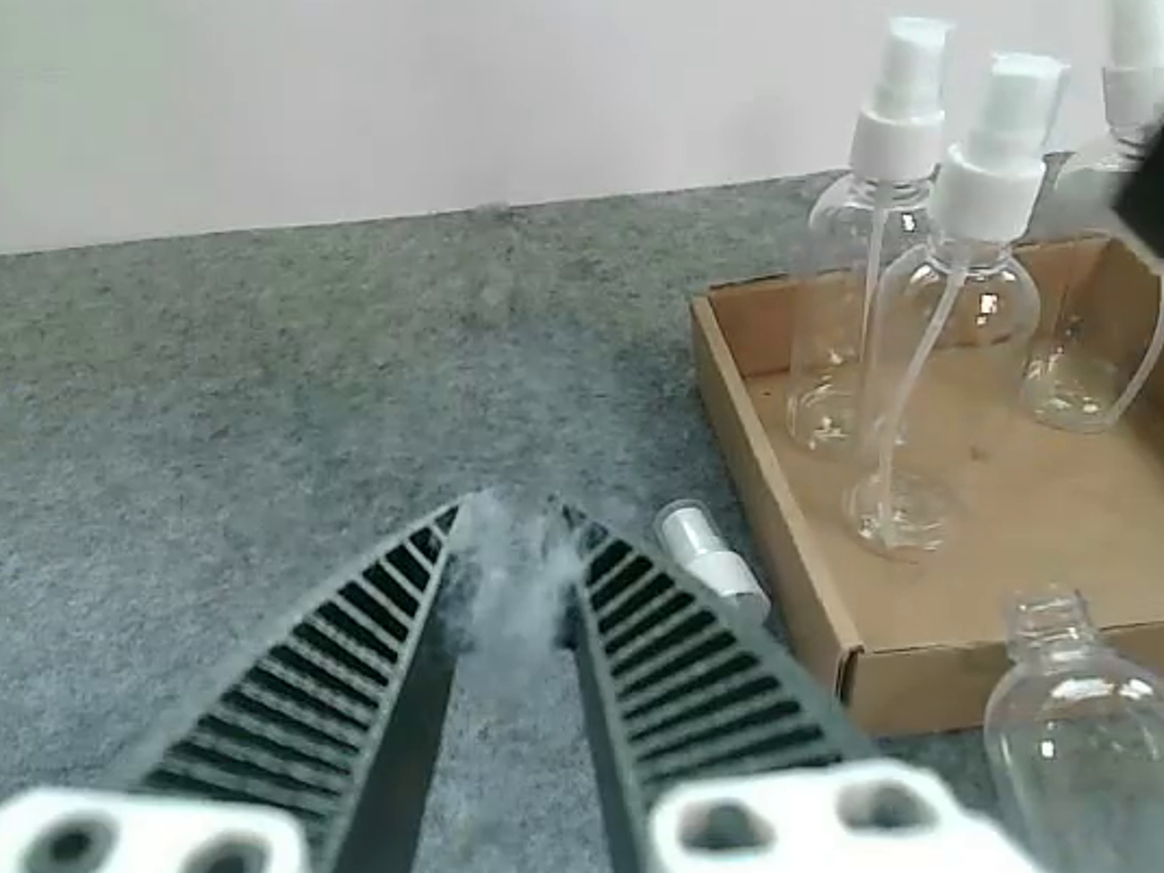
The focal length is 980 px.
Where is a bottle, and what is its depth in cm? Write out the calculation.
Location: (869, 216)
Endpoints: (813, 213), (907, 247)
Apparent size = √((907 - 813)² + (247 - 213)²) = 100 px
Physical size ≈ 2.9 cm
Depth = focal length × physical size / apparent size = 980 × 2.9 / 100 = 28.4 cm
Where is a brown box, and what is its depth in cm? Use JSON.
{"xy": [1091, 511], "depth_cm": 29.8}
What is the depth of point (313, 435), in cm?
36.4
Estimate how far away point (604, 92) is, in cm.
44.4
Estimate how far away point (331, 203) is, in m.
0.48
